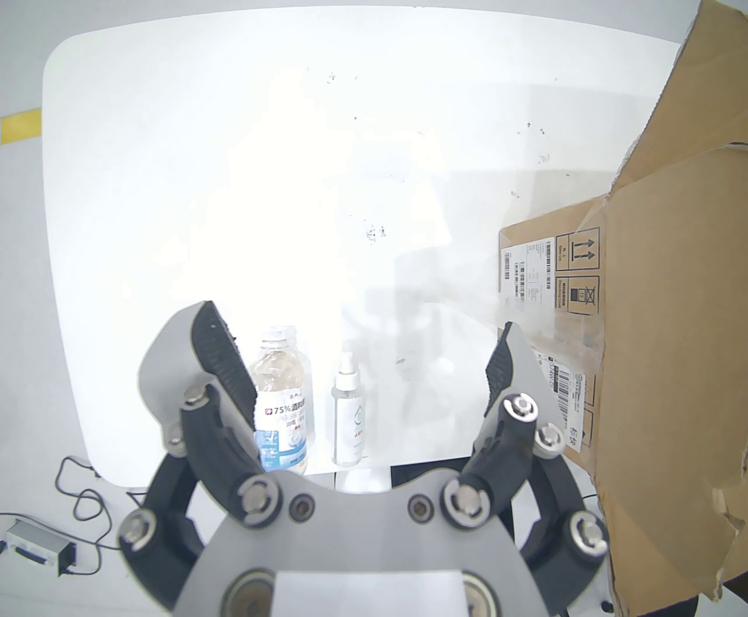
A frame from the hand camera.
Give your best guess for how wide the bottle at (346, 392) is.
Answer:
Side to side, the width of the bottle at (346, 392) is about 1.5 inches.
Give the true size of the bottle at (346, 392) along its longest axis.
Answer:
The overall length of the bottle at (346, 392) works out to 5.6 inches.
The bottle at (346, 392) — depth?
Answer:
Looking through the camera, the bottle at (346, 392) is about 13.2 inches away.
